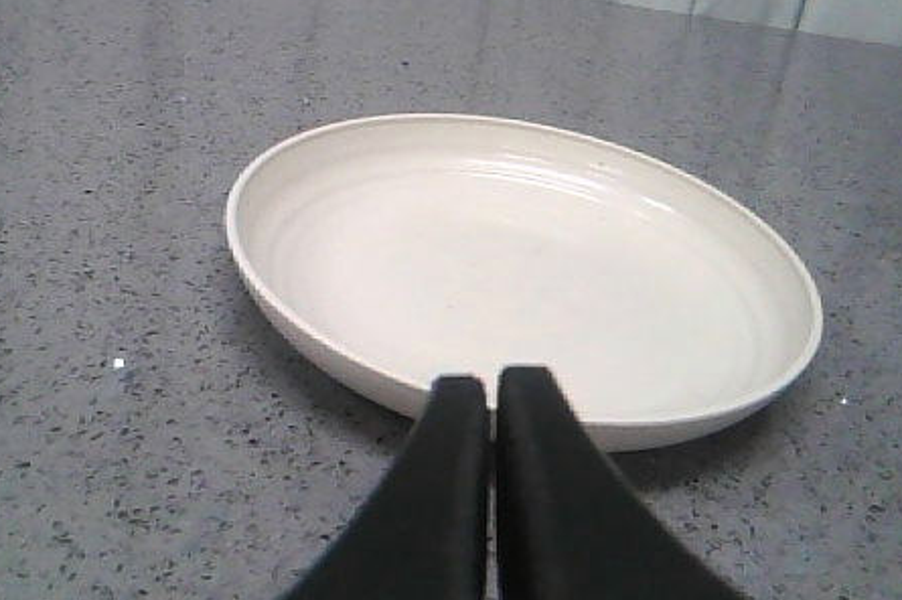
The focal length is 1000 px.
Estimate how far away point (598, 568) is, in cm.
7.6
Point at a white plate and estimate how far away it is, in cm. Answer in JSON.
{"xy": [509, 258], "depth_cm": 36.2}
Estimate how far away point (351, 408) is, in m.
0.283
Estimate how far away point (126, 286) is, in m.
0.320
